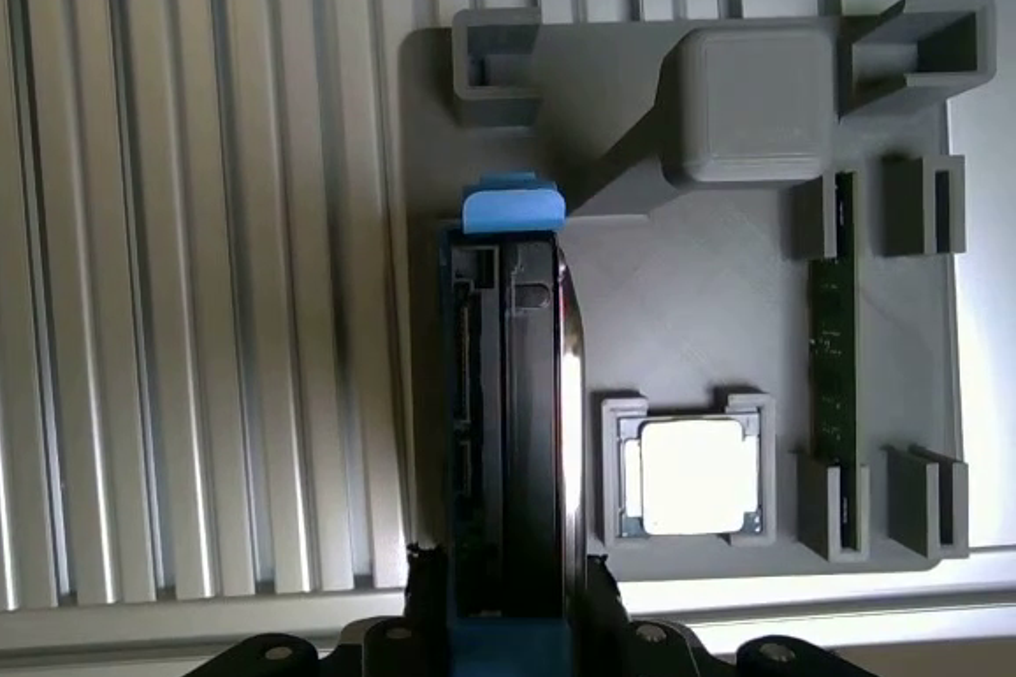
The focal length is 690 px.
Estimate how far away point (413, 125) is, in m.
0.27
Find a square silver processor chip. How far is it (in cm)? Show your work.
Position in the image: (689, 470)
Edge pixels: (625, 478), (758, 474)
Apparent size = √((758 − 625)² + (478 − 474)²) = 133 px
True size ≈ 5.0 cm
Distance from the camera = focal length × true size ÷ apparent size = 690 × 5.0 ÷ 133 = 25.9 cm
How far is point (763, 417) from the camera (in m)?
0.26
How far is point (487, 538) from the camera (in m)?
0.12
